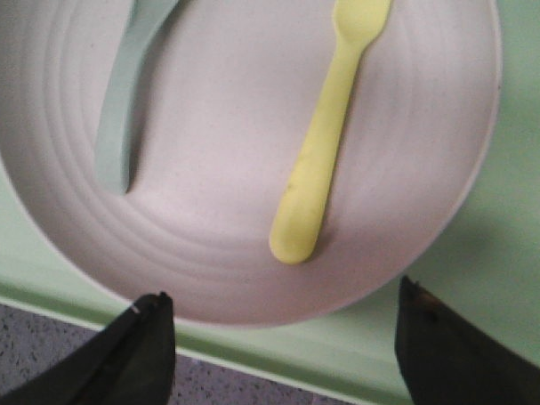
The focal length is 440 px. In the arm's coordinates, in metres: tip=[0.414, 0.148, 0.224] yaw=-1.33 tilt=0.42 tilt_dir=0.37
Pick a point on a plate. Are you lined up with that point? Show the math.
Plate: pixel (236, 68)
Going straight down, the gripper lands at: (294, 284)
Error right in the image ≈ -0.026 m
Error up in the image ≈ 0.106 m
Image right, in the arm's axes = (cos(yaw), sin(yaw)) = (cos(-1.33), sin(-1.33)) = (0.238, -0.971)
Image up, in the arm's axes = (-sin(yaw), cos(yaw)) = (0.971, 0.238)
Move = error right × image right + error up × image up = -0.026 × (0.238, -0.971) + 0.106 × (0.971, 0.238) = (0.097, 0.050) m
New position = tip + move = (0.414, 0.148) + (0.097, 0.050) = (0.511, 0.198) m
Length of the move = √(0.097² + 0.050²) = 0.109 m
Lined up (within 0.02 m)? 0.109 ≥ 0.02, so no
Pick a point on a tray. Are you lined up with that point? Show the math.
Tray: pixel (493, 266)
Going straight down, the gripper lands at: (294, 284)
Error right in the image ≈ 0.096 m
Error up in the image ≈ 0.004 m
Image right, in the arm's axes = (cos(yaw), sin(yaw)) = (cos(-1.33), sin(-1.33)) = (0.238, -0.971)
Image up, in the arm's axes = (-sin(yaw), cos(yaw)) = (0.971, 0.238)
Move = error right × image right + error up × image up = 0.096 × (0.238, -0.971) + 0.004 × (0.971, 0.238) = (0.027, -0.092) m
New position = tip + move = (0.414, 0.148) + (0.027, -0.092) = (0.441, 0.056) m
Length of the move = √(0.027² + (-0.092)²) = 0.096 m
Lined up (within 0.02 m)? 0.096 ≥ 0.02, so no
